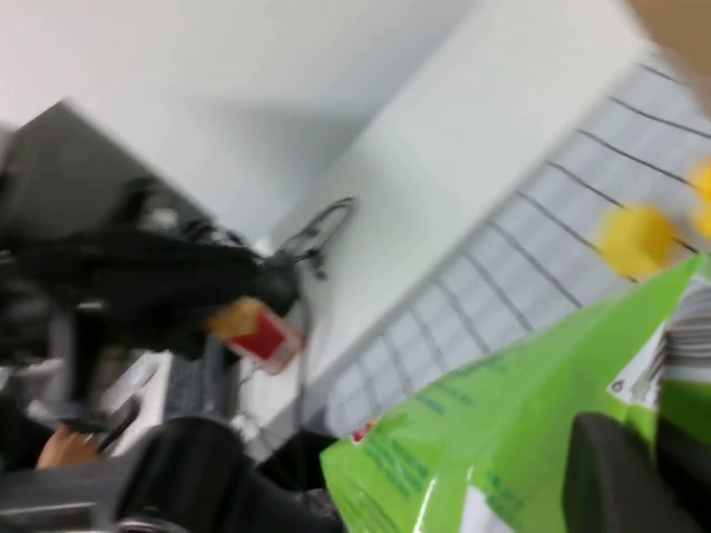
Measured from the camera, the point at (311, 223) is 110 cm away.
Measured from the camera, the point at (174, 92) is 120 cm away.
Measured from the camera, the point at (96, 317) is 33 cm away.
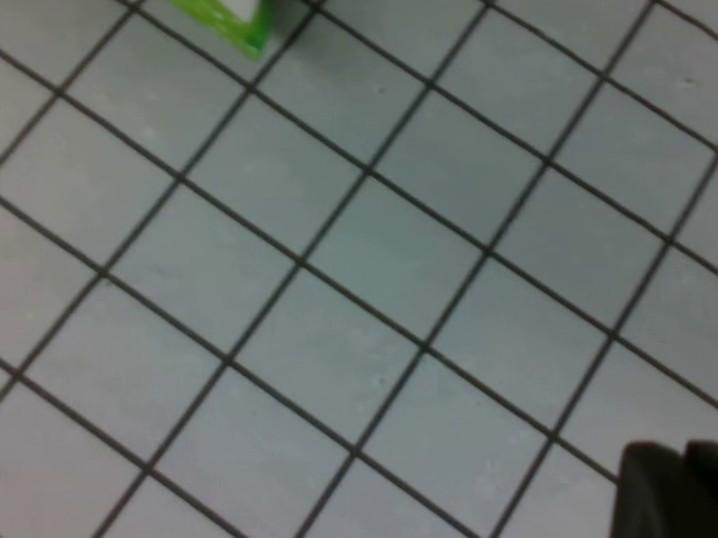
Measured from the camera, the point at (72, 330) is 25 cm away.
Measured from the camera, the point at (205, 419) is 24 cm away.
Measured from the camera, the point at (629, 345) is 26 cm away.
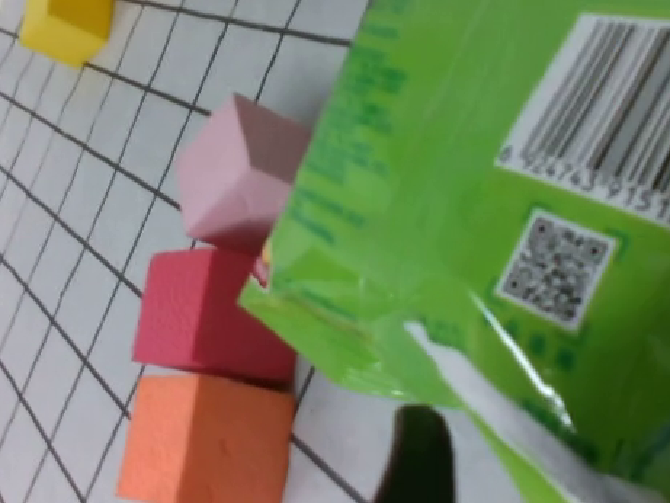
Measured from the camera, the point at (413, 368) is 16 cm away.
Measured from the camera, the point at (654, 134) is 12 cm away.
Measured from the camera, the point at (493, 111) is 14 cm away.
